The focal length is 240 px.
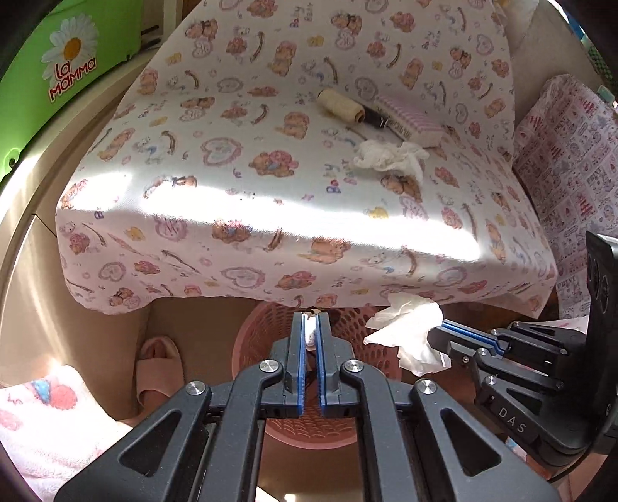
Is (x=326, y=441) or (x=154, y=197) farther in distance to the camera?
(x=326, y=441)

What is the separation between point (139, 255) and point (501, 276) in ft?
1.172

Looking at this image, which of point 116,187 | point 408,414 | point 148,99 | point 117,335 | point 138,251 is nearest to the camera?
point 408,414

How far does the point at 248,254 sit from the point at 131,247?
103 mm

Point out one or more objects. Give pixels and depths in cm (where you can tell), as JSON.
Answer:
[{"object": "dark spool", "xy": [373, 116], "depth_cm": 20.5}, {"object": "bear-print seat cover", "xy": [240, 174], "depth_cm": 14.7}, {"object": "cream thread spool", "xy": [340, 104]}, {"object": "pink mesh basket", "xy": [270, 321]}]

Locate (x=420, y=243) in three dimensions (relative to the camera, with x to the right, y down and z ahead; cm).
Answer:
(7.8, -1.0, 15.0)

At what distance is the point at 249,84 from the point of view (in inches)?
8.49

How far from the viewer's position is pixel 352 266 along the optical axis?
6.22 inches

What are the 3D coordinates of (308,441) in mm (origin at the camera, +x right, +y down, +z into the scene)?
(2, 242, 244)

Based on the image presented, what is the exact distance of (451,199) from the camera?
18.3 centimetres

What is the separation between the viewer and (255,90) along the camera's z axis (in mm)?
213

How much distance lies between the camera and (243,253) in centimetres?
14.8

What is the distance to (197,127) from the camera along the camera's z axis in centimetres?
16.5

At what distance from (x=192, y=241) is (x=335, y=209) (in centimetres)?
9.3

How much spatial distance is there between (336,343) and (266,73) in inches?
11.37

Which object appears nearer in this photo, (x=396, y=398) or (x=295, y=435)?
(x=396, y=398)

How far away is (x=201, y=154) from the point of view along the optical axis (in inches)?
5.92

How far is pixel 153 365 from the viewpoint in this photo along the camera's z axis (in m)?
0.367
